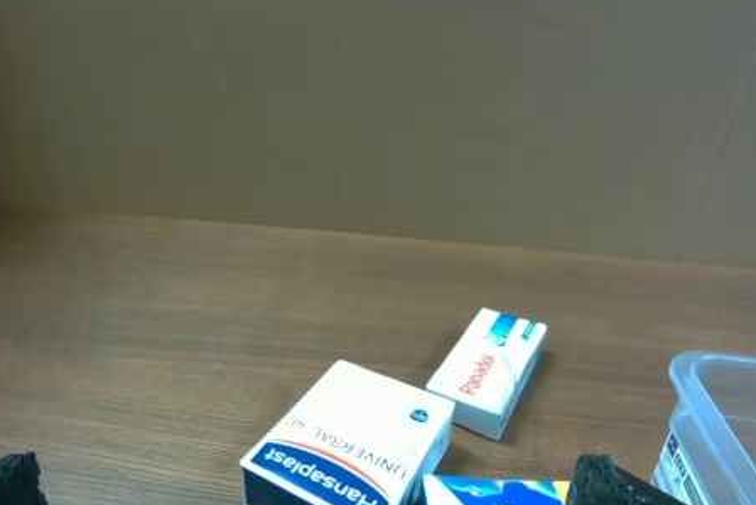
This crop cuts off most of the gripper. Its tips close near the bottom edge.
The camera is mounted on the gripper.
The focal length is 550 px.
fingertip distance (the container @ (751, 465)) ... 187 mm.
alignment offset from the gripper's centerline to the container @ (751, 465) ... Right by 157 mm and down by 68 mm.
